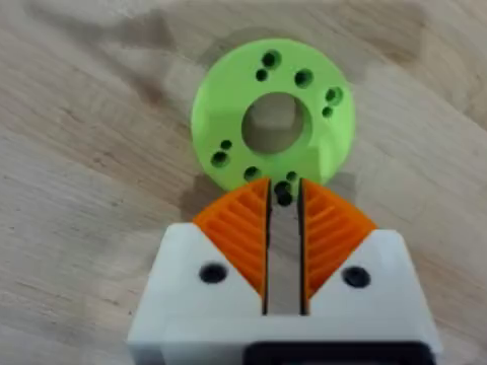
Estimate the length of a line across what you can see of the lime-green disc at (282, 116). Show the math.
Real size ≈ 8.8 cm
Edges: (193, 108), (354, 123)
Size in the image = √((354 − 193)² + (123 − 108)²) = 162 px
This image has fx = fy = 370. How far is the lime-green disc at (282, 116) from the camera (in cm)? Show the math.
Distance from the camera = focal length × real size / size in the image = 370 × 8.8 / 162 = 20.1 cm
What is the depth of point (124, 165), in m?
0.209
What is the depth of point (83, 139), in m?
0.201
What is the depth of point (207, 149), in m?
0.200
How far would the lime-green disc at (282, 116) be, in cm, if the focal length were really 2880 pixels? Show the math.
Distance from the camera = focal length × real size / size in the image = 2880 × 8.8 / 162 = 156.4 cm
